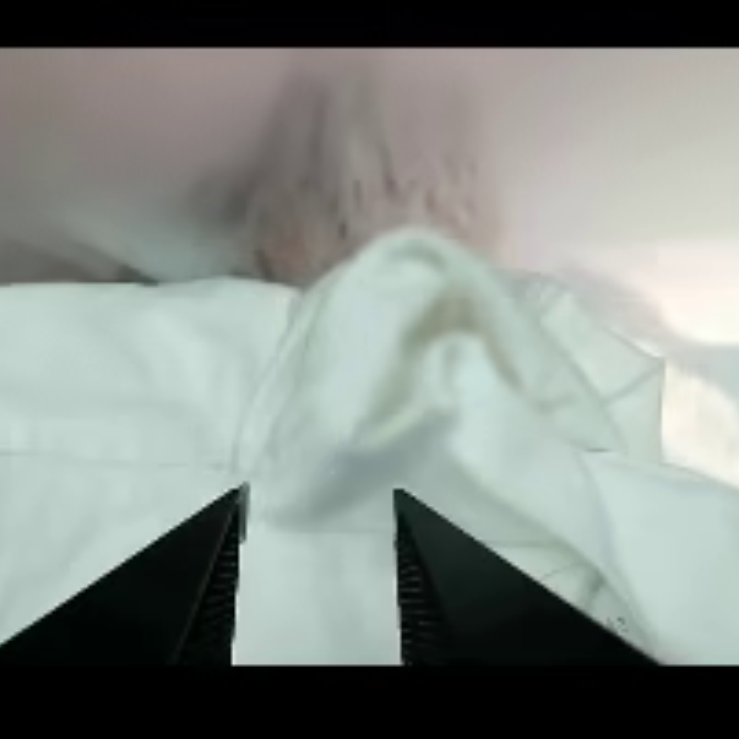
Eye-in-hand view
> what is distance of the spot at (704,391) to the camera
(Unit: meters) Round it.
Looks like 0.28 m.
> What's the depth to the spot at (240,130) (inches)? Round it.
It's about 17 in away.
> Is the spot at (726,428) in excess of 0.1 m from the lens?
Yes.
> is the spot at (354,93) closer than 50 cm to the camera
Yes.
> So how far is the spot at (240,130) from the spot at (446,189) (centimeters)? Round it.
13 cm or so.
